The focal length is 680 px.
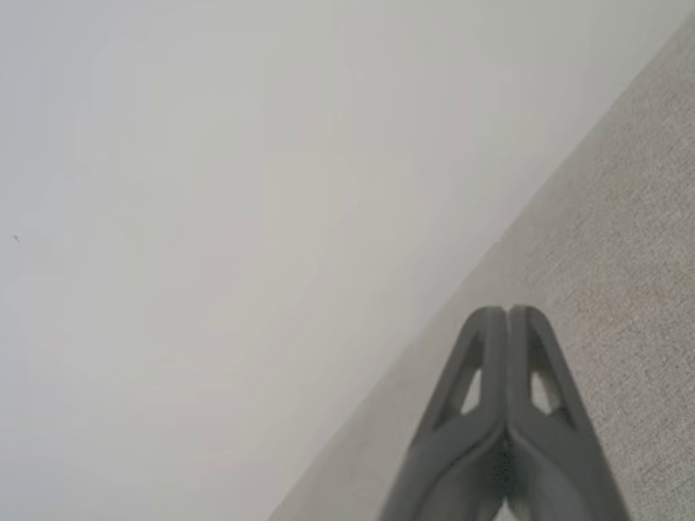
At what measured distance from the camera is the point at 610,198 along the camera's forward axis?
0.331m

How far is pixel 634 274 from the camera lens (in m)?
0.277

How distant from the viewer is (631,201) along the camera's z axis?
30.9cm

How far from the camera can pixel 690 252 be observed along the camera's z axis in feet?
0.802

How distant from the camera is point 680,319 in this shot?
0.771ft

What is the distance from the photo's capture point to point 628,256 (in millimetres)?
289

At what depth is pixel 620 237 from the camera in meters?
0.303

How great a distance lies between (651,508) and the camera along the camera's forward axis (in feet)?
0.697
